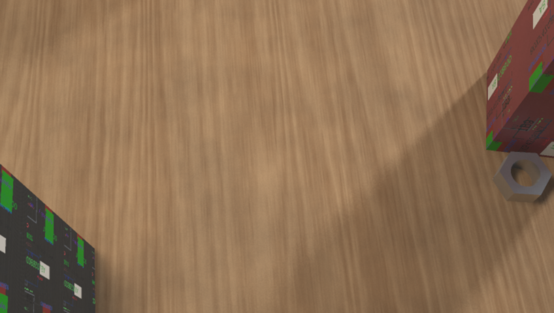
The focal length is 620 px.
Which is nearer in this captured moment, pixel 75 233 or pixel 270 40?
pixel 75 233

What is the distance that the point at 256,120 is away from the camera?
478mm

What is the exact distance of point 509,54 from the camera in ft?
1.43

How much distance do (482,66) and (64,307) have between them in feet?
1.17

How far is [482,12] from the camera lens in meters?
0.52

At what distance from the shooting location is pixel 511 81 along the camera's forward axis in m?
0.42

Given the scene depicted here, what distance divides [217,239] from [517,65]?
23.8 centimetres

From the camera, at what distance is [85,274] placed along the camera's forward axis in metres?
0.41

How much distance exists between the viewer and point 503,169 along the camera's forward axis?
44.1 cm

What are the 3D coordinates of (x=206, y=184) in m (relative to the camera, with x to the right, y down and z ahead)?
(-0.052, 0.021, 0.457)

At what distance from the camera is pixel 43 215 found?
1.126 feet

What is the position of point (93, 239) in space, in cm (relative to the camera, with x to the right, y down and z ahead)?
(-13.1, 6.0, 44.2)

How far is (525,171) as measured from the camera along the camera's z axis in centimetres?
45.8

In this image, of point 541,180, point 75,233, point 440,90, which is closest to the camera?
point 75,233

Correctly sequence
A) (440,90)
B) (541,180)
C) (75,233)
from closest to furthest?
(75,233), (541,180), (440,90)

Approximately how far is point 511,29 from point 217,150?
9.03 inches

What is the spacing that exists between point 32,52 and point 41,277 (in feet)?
0.80

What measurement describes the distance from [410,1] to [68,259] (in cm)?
33.9

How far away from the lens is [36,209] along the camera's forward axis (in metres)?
0.33

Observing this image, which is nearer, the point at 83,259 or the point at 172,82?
the point at 83,259

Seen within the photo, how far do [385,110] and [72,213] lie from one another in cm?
24.8

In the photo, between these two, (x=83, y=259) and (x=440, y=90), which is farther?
(x=440, y=90)

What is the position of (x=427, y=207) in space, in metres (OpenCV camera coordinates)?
(0.109, 0.037, 0.449)
